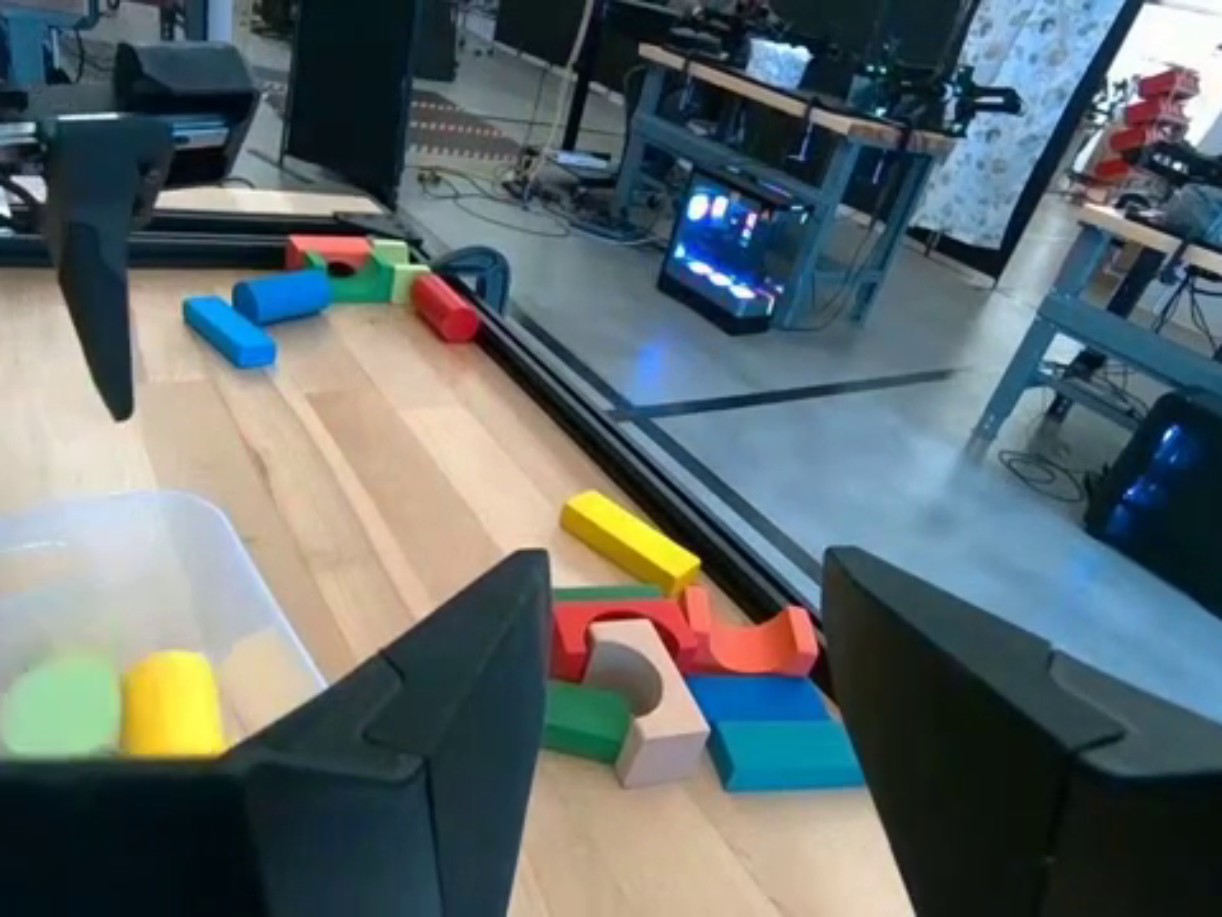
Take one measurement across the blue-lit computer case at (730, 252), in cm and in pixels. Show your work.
Actual size ≈ 55.1 cm
Edges: (673, 234), (789, 272)
Apparent size = sqrt((789 - 673)^2 + (272 - 234)^2) = 122 px
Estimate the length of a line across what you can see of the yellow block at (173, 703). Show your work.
Actual size ≈ 3.0 cm
Edges: (123, 703), (217, 703)
Apparent size = 217 - 123 = 94 px
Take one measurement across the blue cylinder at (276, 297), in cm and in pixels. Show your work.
Actual size ≈ 6.6 cm
Edges: (236, 306), (328, 288)
Apparent size = sqrt((328 - 236)^2 + (306 - 288)^2) = 94 px
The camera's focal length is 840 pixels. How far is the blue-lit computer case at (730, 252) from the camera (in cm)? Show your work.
Depth = focal length * actual size / apparent size = 840 * 55.1 / 122 = 379.4 cm
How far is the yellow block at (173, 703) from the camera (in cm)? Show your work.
Depth = focal length * actual size / apparent size = 840 * 3.0 / 94 = 26.8 cm
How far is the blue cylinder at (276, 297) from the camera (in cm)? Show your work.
Depth = focal length * actual size / apparent size = 840 * 6.6 / 94 = 59.0 cm
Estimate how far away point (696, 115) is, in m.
4.104
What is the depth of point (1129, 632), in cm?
222.4
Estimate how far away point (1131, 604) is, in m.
2.360
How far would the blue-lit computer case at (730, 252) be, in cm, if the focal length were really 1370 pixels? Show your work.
Depth = focal length * actual size / apparent size = 1370 * 55.1 / 122 = 618.7 cm
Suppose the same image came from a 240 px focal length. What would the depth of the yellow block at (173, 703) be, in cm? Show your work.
Depth = focal length * actual size / apparent size = 240 * 3.0 / 94 = 7.7 cm
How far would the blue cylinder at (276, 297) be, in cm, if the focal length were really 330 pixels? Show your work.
Depth = focal length * actual size / apparent size = 330 * 6.6 / 94 = 23.2 cm
